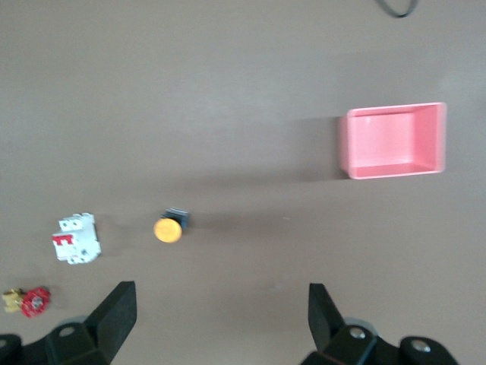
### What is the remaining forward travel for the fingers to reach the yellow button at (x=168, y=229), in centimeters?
~29.5 cm

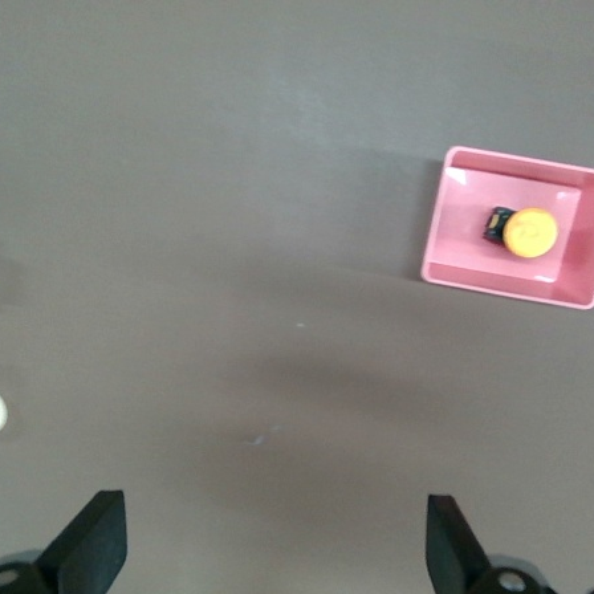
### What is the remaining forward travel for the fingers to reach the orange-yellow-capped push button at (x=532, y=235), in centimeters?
~24.7 cm

